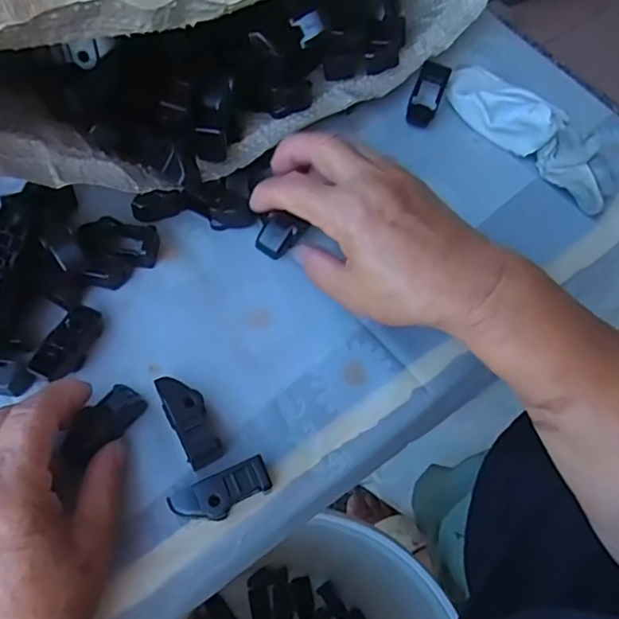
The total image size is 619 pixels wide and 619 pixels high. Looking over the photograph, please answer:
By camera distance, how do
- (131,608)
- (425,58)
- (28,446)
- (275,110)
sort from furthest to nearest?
(425,58)
(275,110)
(131,608)
(28,446)

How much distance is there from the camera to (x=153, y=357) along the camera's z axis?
0.335 meters

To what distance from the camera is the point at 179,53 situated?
0.371 meters

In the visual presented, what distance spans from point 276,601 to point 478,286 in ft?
1.901

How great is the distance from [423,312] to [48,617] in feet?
0.690

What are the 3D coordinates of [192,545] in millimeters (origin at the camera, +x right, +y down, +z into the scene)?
(-58, 118, 294)

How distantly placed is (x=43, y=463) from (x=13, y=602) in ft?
0.175

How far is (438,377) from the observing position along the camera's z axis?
35.1cm

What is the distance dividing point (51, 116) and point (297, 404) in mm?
207

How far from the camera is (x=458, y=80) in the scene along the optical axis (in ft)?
1.463

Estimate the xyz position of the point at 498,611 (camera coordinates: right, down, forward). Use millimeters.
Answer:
(127, 203, 394)

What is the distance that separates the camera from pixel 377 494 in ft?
2.501

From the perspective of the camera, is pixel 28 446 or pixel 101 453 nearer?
pixel 28 446

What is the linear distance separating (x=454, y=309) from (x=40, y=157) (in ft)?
0.723

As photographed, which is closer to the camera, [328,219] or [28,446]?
[28,446]

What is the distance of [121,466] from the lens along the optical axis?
29.6cm

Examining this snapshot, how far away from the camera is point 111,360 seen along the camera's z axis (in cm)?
33.3

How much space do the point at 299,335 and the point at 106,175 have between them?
140mm

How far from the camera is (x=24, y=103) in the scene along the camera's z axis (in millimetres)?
319

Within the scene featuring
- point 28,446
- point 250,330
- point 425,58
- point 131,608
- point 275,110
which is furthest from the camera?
point 425,58

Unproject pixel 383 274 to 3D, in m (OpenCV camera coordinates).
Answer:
(0.037, -0.017, 0.296)

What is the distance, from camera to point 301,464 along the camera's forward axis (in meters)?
0.317

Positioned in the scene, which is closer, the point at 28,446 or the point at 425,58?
the point at 28,446
